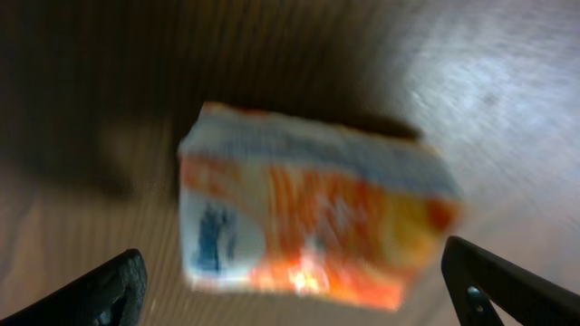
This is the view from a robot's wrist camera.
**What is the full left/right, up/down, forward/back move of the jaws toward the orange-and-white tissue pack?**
Right 1.0 centimetres / up 2.7 centimetres / back 0.3 centimetres

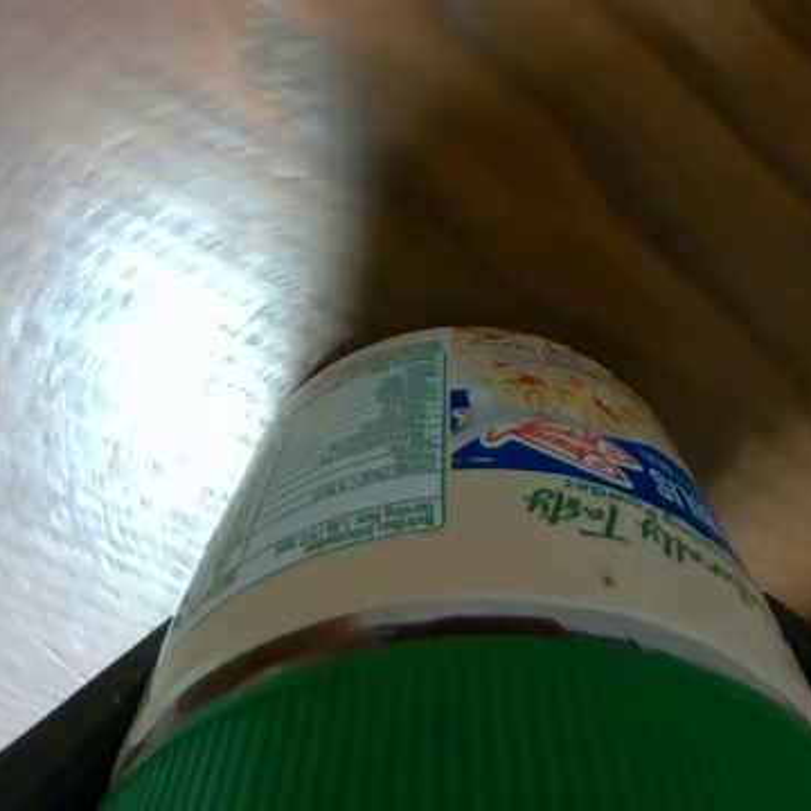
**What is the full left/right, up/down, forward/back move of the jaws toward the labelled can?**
Right 0.2 centimetres / up 3.3 centimetres / back 3.0 centimetres

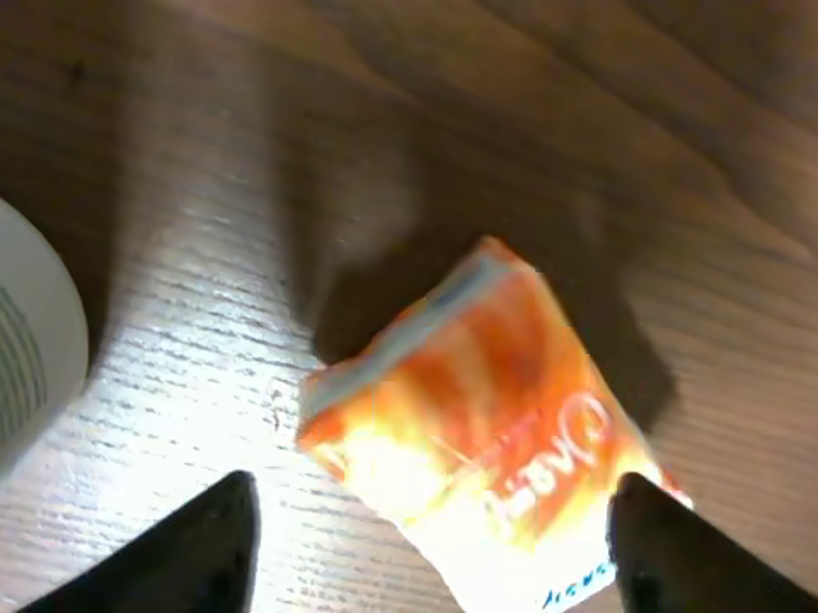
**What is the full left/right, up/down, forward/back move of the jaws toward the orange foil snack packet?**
Right 0.8 centimetres / up 1.2 centimetres / forward 0.5 centimetres

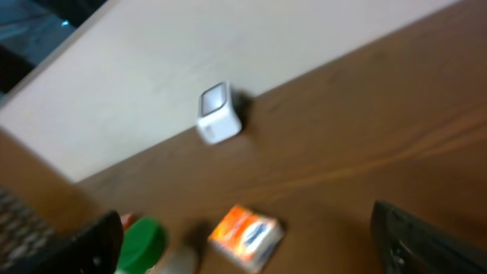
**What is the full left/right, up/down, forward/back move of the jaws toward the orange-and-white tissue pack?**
Right 0.6 centimetres / down 13.8 centimetres / forward 12.7 centimetres

